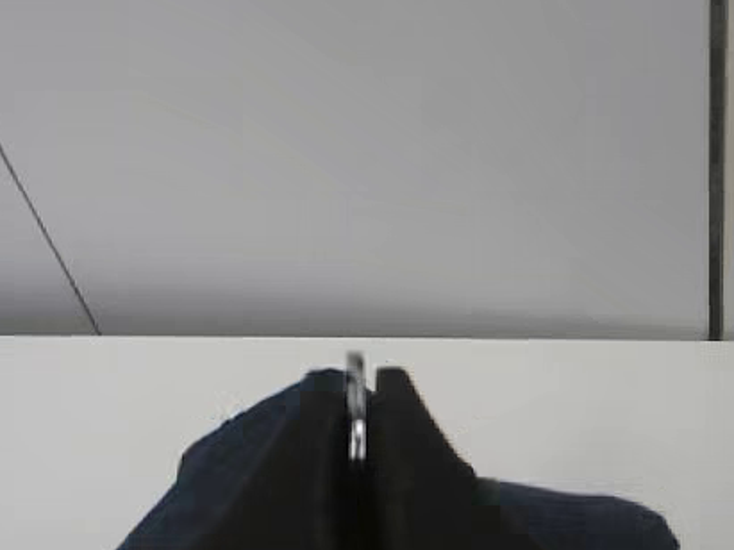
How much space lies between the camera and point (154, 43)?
467mm

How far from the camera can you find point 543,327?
1.733ft

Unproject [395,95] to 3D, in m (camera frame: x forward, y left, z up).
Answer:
(0.449, -0.015, 0.093)

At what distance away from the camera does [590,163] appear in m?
0.445

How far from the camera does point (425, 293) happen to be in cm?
53.6

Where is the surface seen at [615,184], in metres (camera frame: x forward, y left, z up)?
(0.449, -0.127, 0.046)

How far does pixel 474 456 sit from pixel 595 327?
128mm

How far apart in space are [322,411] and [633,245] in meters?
0.396

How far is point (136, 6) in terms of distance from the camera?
45.5 cm

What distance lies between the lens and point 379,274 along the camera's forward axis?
1.755 feet

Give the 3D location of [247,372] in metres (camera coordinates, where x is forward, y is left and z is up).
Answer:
(0.525, 0.071, -0.058)

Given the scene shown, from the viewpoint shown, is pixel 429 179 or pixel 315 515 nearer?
pixel 315 515

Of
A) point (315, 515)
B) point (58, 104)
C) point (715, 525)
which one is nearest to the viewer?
point (315, 515)

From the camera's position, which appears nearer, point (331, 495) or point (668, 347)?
point (331, 495)

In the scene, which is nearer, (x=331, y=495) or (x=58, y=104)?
(x=331, y=495)

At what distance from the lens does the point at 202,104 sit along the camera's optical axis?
486mm

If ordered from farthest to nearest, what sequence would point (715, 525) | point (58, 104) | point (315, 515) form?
1. point (58, 104)
2. point (715, 525)
3. point (315, 515)

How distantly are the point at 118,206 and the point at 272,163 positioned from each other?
0.120 metres

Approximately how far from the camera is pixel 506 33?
410 mm

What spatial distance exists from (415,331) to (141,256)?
18.8 cm

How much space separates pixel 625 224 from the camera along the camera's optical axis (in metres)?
0.464

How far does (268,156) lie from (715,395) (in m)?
0.267

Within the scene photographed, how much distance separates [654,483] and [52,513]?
0.308 m
